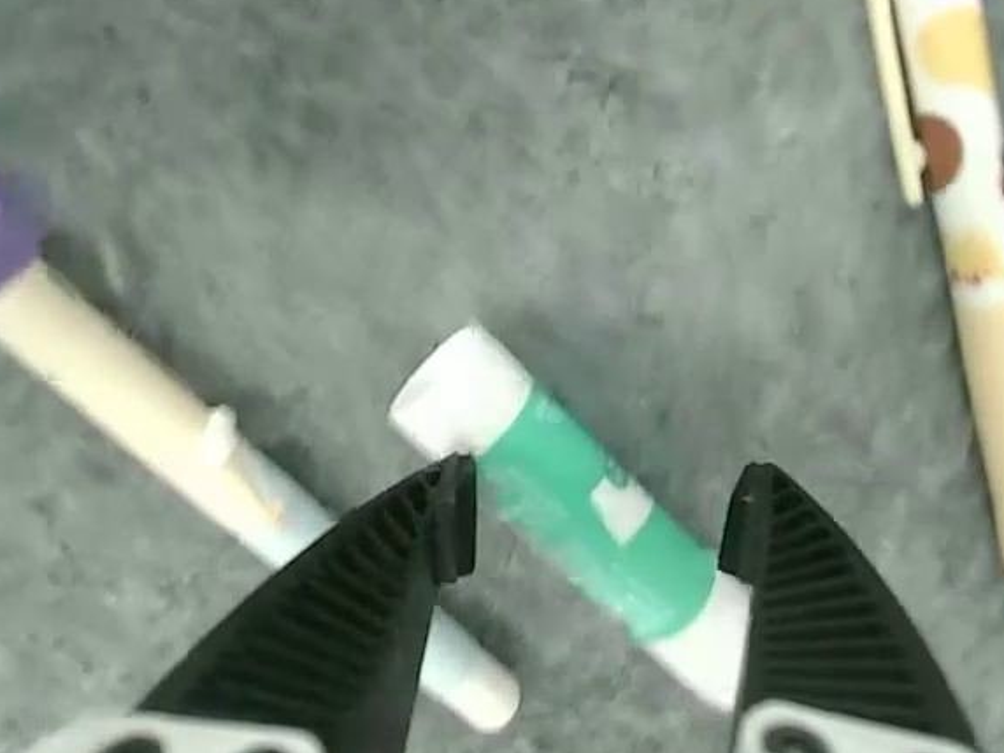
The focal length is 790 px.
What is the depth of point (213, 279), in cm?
12.9
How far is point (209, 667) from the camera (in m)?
0.08
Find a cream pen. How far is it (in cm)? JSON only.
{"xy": [176, 425], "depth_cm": 12.6}
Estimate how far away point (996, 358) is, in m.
0.13
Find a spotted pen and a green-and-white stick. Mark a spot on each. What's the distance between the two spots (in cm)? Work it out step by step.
Spotted pen: at (973, 267), depth ≈ 12.5 cm
Green-and-white stick: at (569, 513), depth ≈ 12.7 cm
Offset in the image plane ≈ 7.5 cm
Depth offset = 12.7 - 12.5 = 0.2 cm
Straight-line distance = √(offset in the image plane² + depth offset²) = √(7.5² + 0.2²) = 7.5 cm
